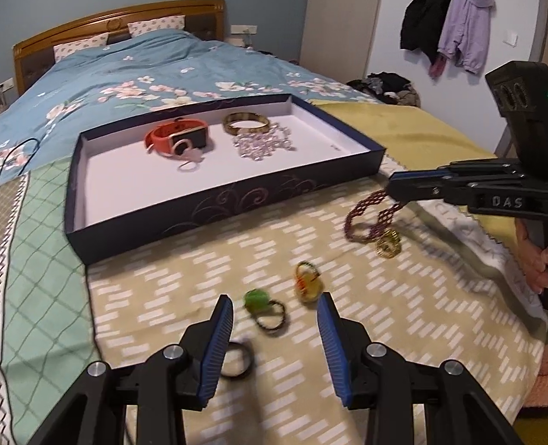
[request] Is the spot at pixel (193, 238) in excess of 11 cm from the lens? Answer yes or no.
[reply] yes
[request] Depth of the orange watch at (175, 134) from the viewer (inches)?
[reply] ~10 in
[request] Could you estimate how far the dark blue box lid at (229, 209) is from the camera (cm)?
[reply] ~20 cm
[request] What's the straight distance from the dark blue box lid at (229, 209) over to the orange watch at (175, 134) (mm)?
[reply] ~114 mm
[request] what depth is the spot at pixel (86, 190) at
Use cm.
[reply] ~21 cm
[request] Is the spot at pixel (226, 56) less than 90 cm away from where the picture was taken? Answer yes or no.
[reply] no
